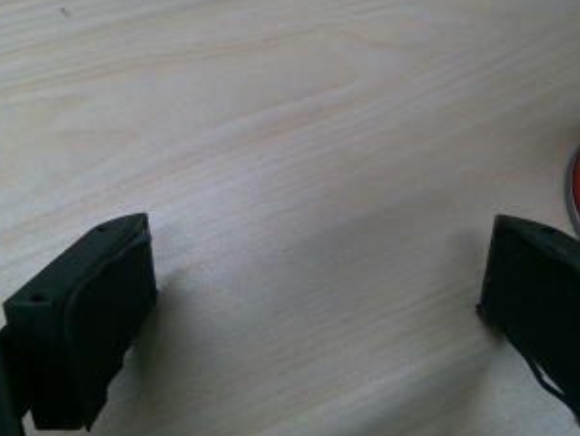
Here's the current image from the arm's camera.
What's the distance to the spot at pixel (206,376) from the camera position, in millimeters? Around 93 millimeters.
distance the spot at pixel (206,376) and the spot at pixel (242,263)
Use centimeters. Around 2.8 centimeters.
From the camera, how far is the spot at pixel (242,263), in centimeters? Around 10.6 centimeters.
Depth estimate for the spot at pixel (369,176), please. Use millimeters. Around 119 millimeters.
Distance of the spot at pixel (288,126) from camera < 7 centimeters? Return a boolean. False
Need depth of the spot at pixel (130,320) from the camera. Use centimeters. Around 7.7 centimeters.
